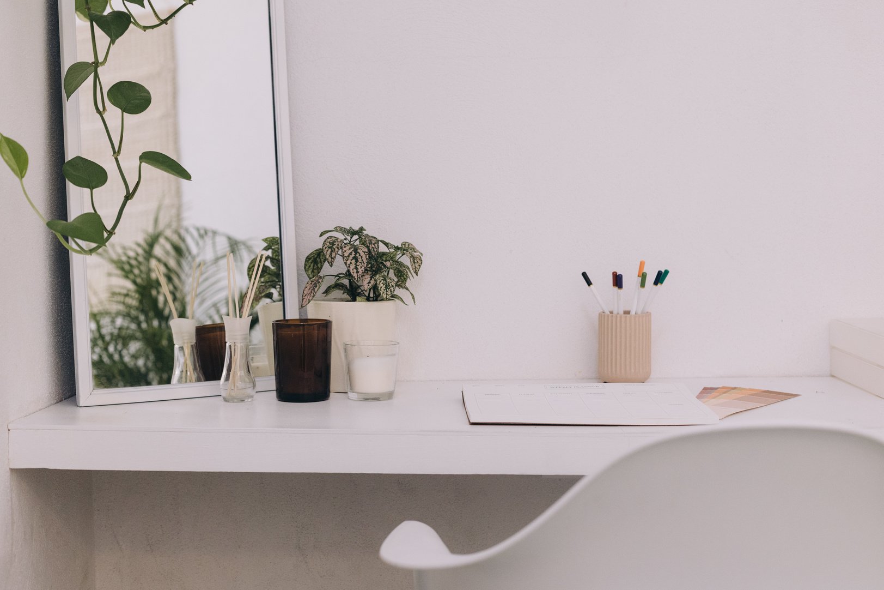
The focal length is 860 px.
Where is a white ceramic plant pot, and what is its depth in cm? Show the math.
Pixel: (353, 328)
Edges: (330, 387), (377, 301)
Apparent size = √((377 - 330)² + (387 - 301)²) = 98 px
Real size ≈ 13.2 cm
Distance from the camera = focal length · real size / apparent size = 860 · 13.2 / 98 = 115.8 cm
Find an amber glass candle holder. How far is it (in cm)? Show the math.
Pixel: (302, 359)
Edges: (302, 319), (303, 401)
Apparent size = √((303 - 302)² + (401 - 319)²) = 82 px
Real size ≈ 10.4 cm
Distance from the camera = focal length · real size / apparent size = 860 · 10.4 / 82 = 109.1 cm
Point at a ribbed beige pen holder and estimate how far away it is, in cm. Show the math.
Pixel: (624, 348)
Edges: (624, 313), (624, 382)
Apparent size = 382 - 313 = 69 px
Real size ≈ 9.4 cm
Distance from the camera = focal length · real size / apparent size = 860 · 9.4 / 69 = 117.2 cm
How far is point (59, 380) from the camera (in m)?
1.11
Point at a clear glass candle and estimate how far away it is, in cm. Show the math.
Pixel: (371, 369)
Edges: (367, 401), (373, 339)
Apparent size = √((373 - 367)² + (401 - 339)²) = 62 px
Real size ≈ 7.8 cm
Distance from the camera = focal length · real size / apparent size = 860 · 7.8 / 62 = 108.2 cm
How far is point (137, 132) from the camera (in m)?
1.13
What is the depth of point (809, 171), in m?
1.23
